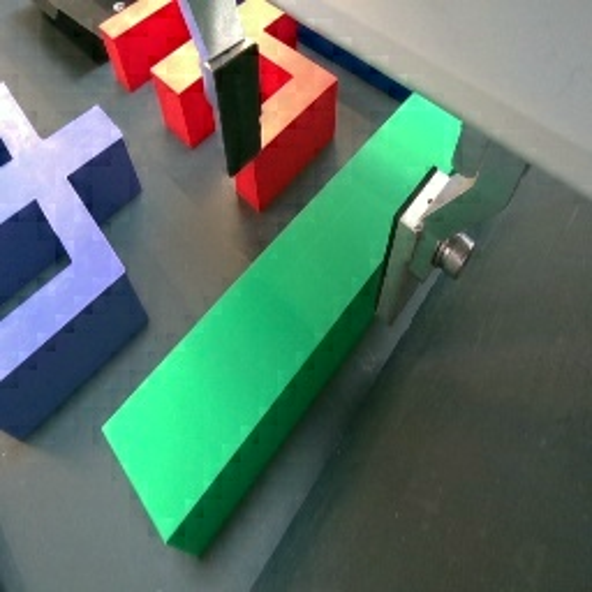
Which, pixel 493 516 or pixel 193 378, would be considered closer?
pixel 493 516

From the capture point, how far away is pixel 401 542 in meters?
0.095

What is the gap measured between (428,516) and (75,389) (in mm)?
152

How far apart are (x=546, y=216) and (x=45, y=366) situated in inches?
8.23

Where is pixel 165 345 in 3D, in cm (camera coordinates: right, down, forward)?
(-5.9, 1.8, 17.1)

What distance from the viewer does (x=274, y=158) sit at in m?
0.193

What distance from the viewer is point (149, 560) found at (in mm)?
134

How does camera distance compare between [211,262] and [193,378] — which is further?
[211,262]

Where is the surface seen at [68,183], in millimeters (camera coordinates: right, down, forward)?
(-110, -42, 178)

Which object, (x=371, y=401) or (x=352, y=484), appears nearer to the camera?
(x=352, y=484)

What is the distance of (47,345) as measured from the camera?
143 mm

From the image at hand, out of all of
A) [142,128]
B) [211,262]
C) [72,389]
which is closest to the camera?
[72,389]

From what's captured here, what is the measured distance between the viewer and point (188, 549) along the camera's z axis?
0.121 m

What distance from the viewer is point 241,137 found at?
16.9cm

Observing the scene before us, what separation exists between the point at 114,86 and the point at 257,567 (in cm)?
26.0

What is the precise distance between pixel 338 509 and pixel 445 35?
0.102 metres

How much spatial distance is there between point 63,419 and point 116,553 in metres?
0.053

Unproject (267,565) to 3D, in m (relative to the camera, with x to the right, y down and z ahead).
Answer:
(-0.008, 0.069, 0.122)

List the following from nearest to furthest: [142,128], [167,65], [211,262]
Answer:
1. [211,262]
2. [167,65]
3. [142,128]

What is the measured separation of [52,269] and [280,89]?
0.479ft

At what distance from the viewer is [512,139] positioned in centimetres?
6.0

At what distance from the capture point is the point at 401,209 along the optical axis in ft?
0.374

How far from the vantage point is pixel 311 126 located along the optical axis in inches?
8.05
